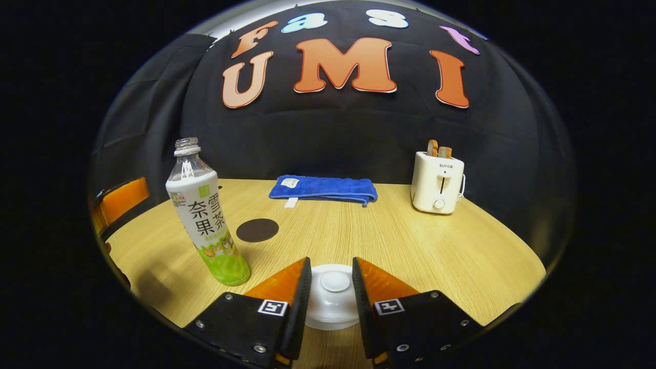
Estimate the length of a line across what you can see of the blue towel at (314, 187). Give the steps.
Real span ≈ 34.4 cm
Edge pixels: (275, 184), (376, 194)
Span in the image = sqrt((376 - 275)^2 + (194 - 184)^2) = 101 px
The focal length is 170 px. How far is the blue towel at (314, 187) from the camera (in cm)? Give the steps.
Depth = focal length * real span / span in the image = 170 * 34.4 / 101 = 57.9 cm
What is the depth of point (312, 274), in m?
0.135
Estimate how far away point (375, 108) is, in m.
0.508
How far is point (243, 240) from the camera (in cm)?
27.4
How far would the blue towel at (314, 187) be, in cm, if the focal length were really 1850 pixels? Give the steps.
Depth = focal length * real span / span in the image = 1850 * 34.4 / 101 = 630.1 cm
